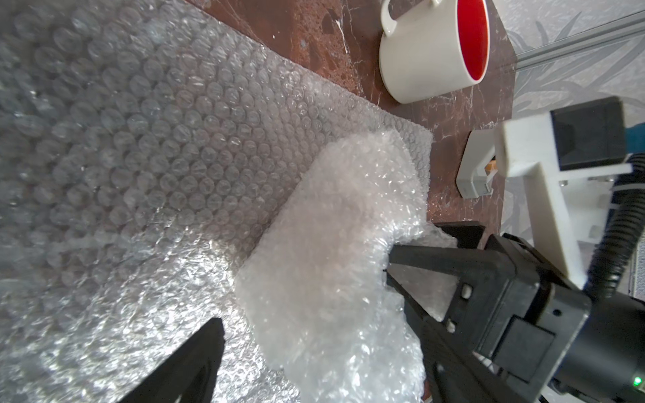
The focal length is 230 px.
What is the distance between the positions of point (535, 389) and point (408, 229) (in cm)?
8.7

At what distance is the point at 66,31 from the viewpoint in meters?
0.11

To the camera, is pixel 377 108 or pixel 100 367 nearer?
pixel 100 367

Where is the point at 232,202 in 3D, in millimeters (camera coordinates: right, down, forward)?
(-61, 1, 157)

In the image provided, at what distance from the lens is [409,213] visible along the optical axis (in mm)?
125

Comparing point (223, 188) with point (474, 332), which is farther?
point (223, 188)

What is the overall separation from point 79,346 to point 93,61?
0.13m

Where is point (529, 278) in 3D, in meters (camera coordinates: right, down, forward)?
(0.096, 0.034, 0.104)

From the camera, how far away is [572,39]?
1.808 ft

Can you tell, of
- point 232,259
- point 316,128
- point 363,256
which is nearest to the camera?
point 363,256

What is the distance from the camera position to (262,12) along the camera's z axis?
0.16m

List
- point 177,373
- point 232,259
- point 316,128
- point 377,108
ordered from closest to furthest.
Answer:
point 177,373
point 232,259
point 316,128
point 377,108

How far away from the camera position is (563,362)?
0.11 m

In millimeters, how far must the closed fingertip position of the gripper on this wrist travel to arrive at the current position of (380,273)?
39

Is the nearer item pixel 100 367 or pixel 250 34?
pixel 100 367

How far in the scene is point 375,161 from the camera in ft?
0.44

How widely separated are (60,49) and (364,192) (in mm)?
159

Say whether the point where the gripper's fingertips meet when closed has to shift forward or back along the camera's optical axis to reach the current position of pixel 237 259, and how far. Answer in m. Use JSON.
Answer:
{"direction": "forward", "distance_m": 0.066}

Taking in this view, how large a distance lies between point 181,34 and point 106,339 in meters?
0.17

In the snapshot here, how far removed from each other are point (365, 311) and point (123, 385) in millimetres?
141

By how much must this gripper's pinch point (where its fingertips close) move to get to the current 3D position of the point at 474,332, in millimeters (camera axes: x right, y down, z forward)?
(78, 12, 19)

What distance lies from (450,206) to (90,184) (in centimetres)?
43.0

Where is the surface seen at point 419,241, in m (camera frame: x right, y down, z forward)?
(0.059, 0.023, 0.134)

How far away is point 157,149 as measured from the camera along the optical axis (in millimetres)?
130

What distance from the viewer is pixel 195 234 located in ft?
0.47

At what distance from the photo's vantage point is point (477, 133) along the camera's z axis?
412mm

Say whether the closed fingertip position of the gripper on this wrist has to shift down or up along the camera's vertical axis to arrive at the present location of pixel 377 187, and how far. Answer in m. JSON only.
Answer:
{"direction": "up", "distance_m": 0.057}
